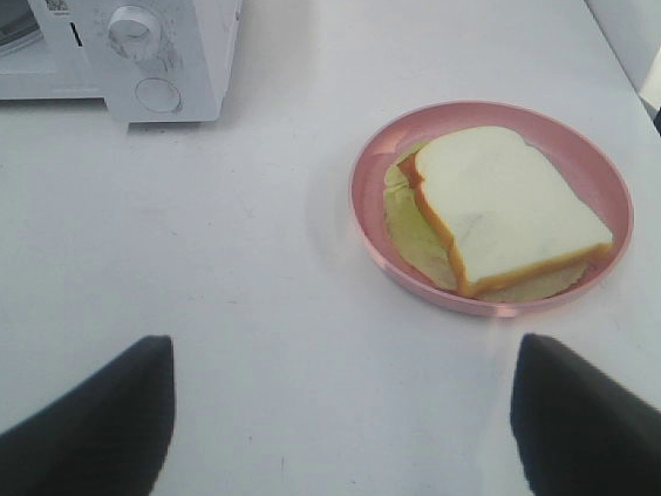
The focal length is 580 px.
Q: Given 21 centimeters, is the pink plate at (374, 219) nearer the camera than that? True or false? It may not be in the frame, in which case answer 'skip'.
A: false
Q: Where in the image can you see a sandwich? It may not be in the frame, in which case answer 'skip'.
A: (504, 206)
